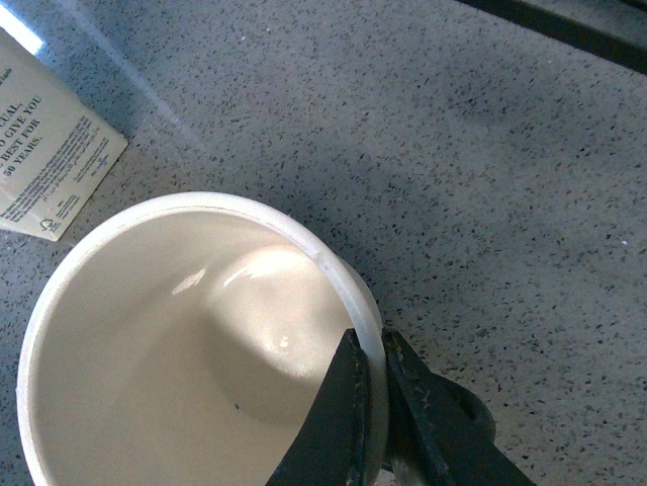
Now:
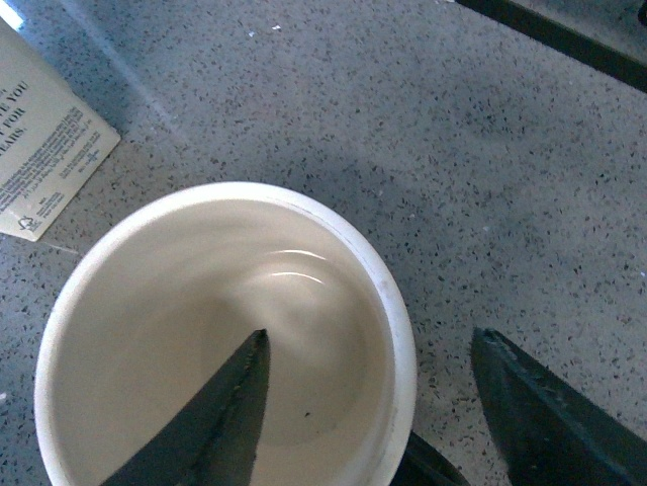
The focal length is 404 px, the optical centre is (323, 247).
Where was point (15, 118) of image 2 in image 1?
[32, 129]
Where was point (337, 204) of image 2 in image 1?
[327, 191]
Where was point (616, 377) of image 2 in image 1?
[600, 342]
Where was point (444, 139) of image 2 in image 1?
[427, 124]
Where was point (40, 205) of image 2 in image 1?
[59, 207]
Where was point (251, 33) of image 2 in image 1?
[243, 38]
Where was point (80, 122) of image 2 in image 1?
[89, 129]
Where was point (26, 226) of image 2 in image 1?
[47, 227]
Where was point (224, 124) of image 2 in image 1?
[221, 123]
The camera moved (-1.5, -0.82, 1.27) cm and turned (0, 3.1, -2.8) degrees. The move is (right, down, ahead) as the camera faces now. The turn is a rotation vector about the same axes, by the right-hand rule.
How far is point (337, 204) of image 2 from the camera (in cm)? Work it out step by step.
Same point in image 1: (327, 191)
Lens distortion: small
Without the rotation = (327, 191) rotated by (0, -3.1, 2.8) degrees = (308, 191)
Shift in x = 308 - 337 = -29 px
Pixels from centre = 308 - 323 = -15 px
Depth = (focal length * move right - pixels from centre * move ahead) / shift = (404 * (-1.5) - (-15) * 1.27) / (-29) = (-606 - (-19.05)) / (-29) = -586.95 / (-29) = 20.2 cm
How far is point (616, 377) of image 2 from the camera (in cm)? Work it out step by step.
Same point in image 1: (600, 342)
Lens distortion: small
Without the rotation = (600, 342) rotated by (0, -3.1, 2.8) degrees = (564, 351)
Shift in x = 564 - 616 = -52 px
Pixels from centre = 564 - 323 = 241 px
Depth = (focal length * move right - pixels from centre * move ahead) / shift = (404 * (-1.5) - 241 * 1.27) / (-52) = (-606 - 306.07) / (-52) = -912.07 / (-52) = 17.5 cm
